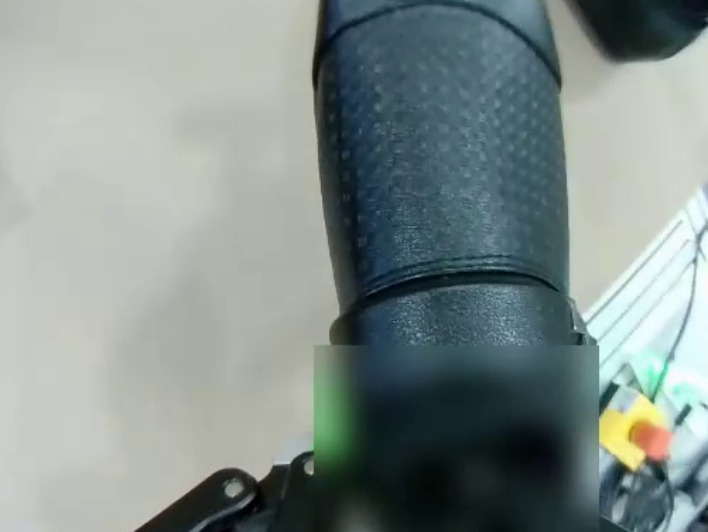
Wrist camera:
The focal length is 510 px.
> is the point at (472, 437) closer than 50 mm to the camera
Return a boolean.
false
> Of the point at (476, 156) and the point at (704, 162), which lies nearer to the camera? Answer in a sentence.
Of the point at (476, 156) and the point at (704, 162), the camera is closer to the point at (476, 156).
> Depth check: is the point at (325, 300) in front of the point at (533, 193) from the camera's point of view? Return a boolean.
false
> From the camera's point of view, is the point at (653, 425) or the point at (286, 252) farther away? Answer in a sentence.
Out of the point at (286, 252) and the point at (653, 425), the one further from the camera is the point at (653, 425).
